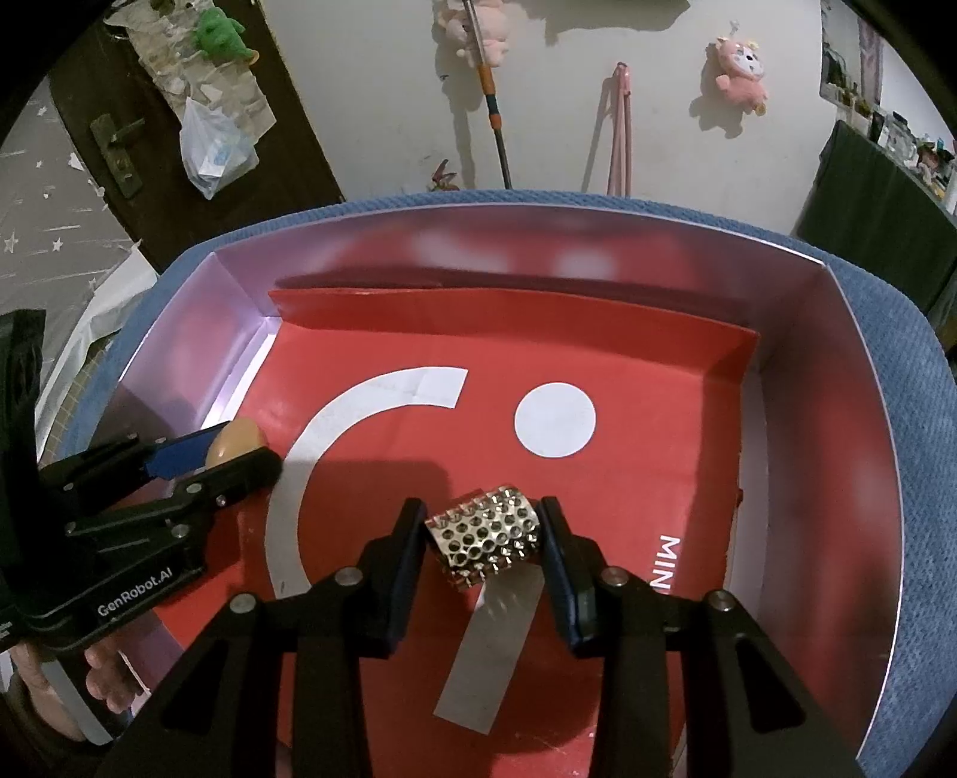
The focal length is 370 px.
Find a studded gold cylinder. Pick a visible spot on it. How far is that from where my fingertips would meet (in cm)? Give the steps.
Where the fingertips would meet: at (482, 516), depth ≈ 12.9 cm
Studded gold cylinder: at (486, 533), depth ≈ 10.5 cm
Ahead = object depth − fingertip depth = 10.5 − 12.9 = -2.4 cm
Right of the fingertips ≈ 0.1 cm
Down from the fingertips ≈ -0.2 cm
Total distance = √(ahead² + right² + down²) = √((-2.4)² + 0.1² + (-0.2)²) = 2.4 cm
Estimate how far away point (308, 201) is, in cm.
105.5
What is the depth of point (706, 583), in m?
0.099
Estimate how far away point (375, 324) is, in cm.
18.3
